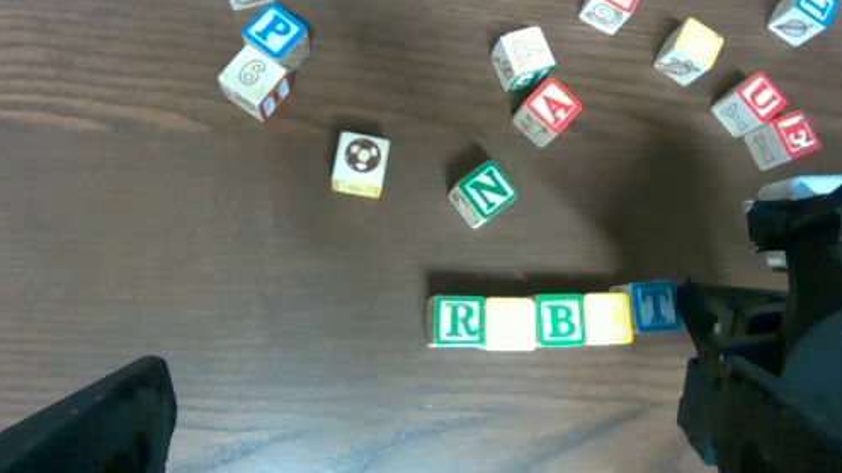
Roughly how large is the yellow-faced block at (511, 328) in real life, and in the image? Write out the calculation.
Actual size ≈ 2.9 cm
Opposite edges: (511, 298), (511, 349)
Size in the image = 349 - 298 = 51 px
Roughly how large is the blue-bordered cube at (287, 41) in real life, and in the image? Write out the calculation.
Actual size ≈ 3.7 cm
Opposite edges: (255, 19), (307, 55)
Size in the image = sqrt((307 - 255)^2 + (55 - 19)^2) = 63 px
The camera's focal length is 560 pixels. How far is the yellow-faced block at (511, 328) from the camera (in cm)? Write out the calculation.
Depth = focal length * actual size / size in the image = 560 * 2.9 / 51 = 31.8 cm
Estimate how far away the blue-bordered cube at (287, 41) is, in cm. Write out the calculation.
Depth = focal length * actual size / size in the image = 560 * 3.7 / 63 = 32.9 cm
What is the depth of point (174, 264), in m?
0.33
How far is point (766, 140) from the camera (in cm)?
39.1
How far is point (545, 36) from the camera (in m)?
0.41
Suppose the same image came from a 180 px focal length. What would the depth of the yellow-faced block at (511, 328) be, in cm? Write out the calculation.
Depth = focal length * actual size / size in the image = 180 * 2.9 / 51 = 10.2 cm
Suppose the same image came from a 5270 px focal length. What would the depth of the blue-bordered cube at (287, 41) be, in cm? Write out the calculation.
Depth = focal length * actual size / size in the image = 5270 * 3.7 / 63 = 309.5 cm
